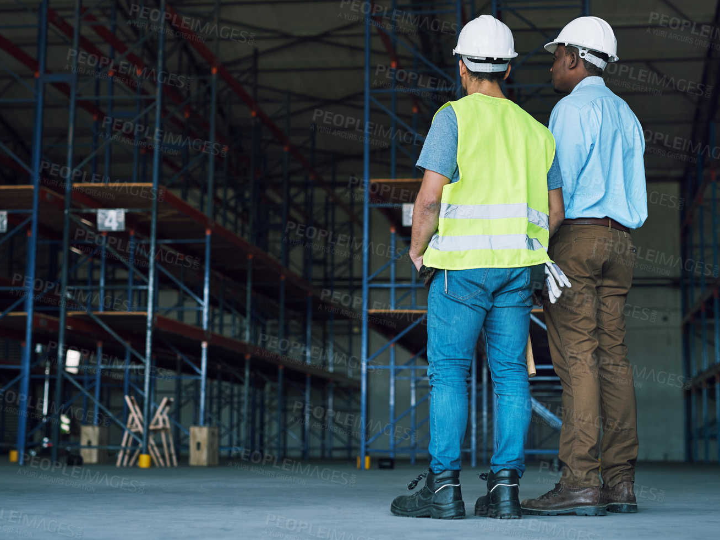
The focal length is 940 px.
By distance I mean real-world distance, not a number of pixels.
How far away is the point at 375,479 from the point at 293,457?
20.0 meters

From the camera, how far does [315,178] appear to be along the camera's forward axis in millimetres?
24368

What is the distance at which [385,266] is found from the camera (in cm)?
1144

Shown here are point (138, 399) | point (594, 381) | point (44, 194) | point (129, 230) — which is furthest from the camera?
point (138, 399)

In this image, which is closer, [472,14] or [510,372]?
[510,372]

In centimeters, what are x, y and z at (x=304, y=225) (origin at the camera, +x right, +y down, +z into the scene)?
(-168, -133, 2831)

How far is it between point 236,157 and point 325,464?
9405mm

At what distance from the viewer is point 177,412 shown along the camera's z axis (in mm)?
18926

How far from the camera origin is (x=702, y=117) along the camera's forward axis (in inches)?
921

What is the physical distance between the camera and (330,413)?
23930mm

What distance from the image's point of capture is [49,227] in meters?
15.0

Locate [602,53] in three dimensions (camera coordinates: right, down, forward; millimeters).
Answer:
(1162, -1039, 4502)

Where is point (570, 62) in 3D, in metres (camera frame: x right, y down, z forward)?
(1.02, -1.00, 4.54)

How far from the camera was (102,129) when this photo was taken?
2069 centimetres

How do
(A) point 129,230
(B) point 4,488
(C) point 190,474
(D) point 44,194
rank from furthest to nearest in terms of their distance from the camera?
(A) point 129,230 > (D) point 44,194 > (C) point 190,474 > (B) point 4,488

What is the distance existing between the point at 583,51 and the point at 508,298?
55.3 inches

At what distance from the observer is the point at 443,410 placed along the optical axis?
3.83 m

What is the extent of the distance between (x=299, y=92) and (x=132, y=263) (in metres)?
9.55

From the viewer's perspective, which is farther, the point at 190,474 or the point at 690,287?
the point at 690,287

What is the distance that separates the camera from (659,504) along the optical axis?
4745 millimetres

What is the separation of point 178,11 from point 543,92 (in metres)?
8.86

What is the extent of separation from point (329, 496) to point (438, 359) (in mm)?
1805

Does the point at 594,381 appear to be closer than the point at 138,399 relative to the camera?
Yes
